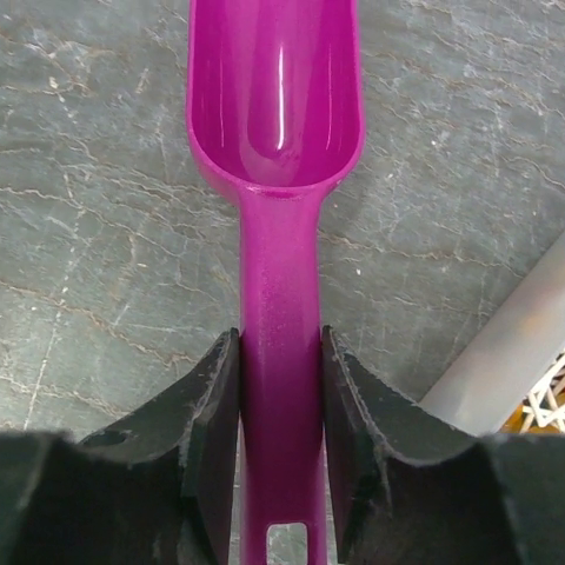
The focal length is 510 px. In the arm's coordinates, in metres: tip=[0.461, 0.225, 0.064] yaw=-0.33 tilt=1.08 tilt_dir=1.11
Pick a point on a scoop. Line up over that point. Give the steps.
Scoop: at (274, 94)
Going straight down, the gripper lands at: (282, 341)
Gap right in the picture ~ -0.003 m
Gap up in the picture ~ 0.075 m
Picture right, in the arm's axes = (cos(yaw), sin(yaw)) = (cos(-0.33), sin(-0.33)) = (0.946, -0.324)
Picture up, in the arm's axes = (-sin(yaw), cos(yaw)) = (0.324, 0.946)
Move = gap right * picture right + gap up * picture up = -0.003 * (0.946, -0.324) + 0.075 * (0.324, 0.946) = (0.021, 0.072) m
Goal = tip + move = (0.461, 0.225) + (0.021, 0.072) = (0.482, 0.297) m
Distance to move = sqrt(0.021**2 + 0.072**2) = 0.075 m
Lined up before the move (within 0.02 m)? 0.075 >= 0.02, so no
